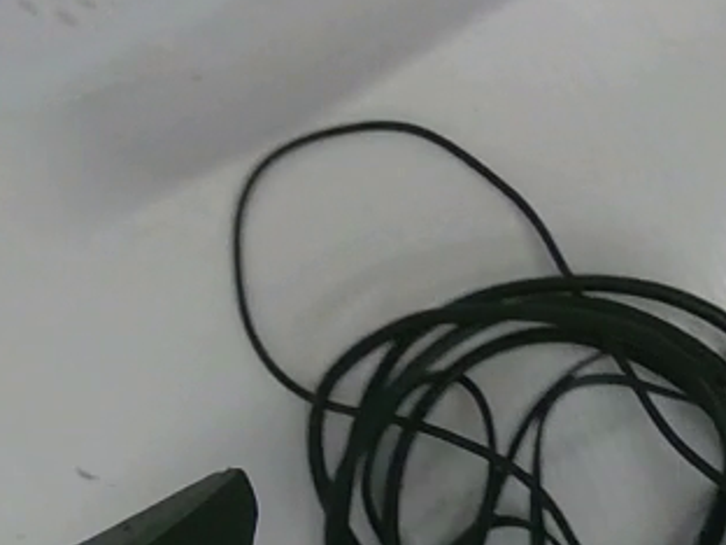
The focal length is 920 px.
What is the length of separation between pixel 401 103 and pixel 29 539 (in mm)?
201

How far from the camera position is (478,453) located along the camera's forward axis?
0.898ft

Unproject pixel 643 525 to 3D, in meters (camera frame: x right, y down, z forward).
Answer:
(0.088, 0.080, 0.274)

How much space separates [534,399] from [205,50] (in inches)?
6.44

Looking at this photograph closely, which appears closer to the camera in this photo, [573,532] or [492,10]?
[573,532]

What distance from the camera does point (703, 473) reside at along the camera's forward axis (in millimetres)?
266

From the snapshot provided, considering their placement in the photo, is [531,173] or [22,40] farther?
[531,173]

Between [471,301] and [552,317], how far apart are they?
2.7 cm

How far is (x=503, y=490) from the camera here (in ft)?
0.943

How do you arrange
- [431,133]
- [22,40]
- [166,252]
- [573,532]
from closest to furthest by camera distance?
[22,40], [573,532], [431,133], [166,252]

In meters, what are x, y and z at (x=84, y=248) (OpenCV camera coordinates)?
(-0.096, -0.007, 0.341)

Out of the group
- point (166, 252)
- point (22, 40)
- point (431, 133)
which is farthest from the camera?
point (166, 252)

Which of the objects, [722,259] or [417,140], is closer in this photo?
[722,259]

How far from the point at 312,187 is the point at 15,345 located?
4.80 inches

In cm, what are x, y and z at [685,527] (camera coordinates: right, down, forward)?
(10.1, 8.0, 27.0)

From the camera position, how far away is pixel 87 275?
34.0cm

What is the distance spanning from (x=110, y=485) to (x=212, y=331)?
0.065 metres

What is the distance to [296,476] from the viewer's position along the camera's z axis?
1.017ft

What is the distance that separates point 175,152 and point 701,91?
0.585 feet

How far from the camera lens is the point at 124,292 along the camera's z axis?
1.100ft

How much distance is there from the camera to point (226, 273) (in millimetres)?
325

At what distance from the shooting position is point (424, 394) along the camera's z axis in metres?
0.288

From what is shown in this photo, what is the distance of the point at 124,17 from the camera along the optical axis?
23.1 centimetres
